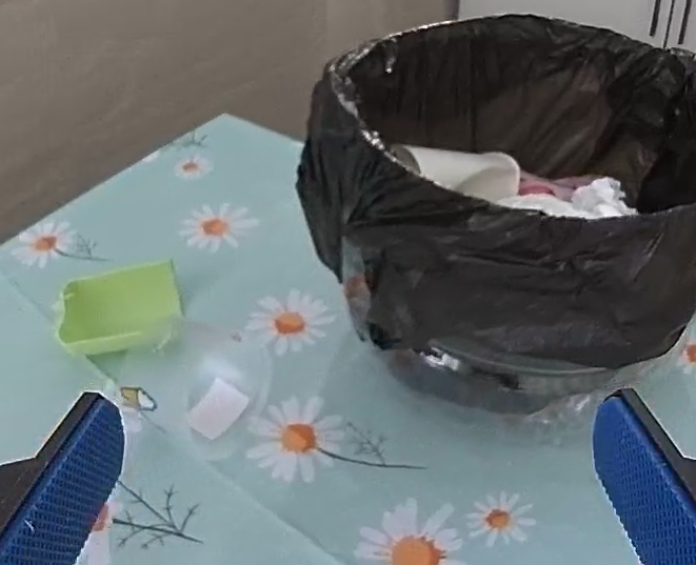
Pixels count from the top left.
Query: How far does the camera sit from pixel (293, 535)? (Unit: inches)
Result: 13.4
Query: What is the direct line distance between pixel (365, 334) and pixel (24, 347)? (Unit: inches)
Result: 10.5
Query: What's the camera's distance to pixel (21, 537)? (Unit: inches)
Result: 3.0
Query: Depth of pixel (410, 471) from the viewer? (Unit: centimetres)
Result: 37.0
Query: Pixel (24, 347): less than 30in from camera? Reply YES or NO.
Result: YES
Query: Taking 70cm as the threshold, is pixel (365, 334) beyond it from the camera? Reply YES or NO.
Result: NO
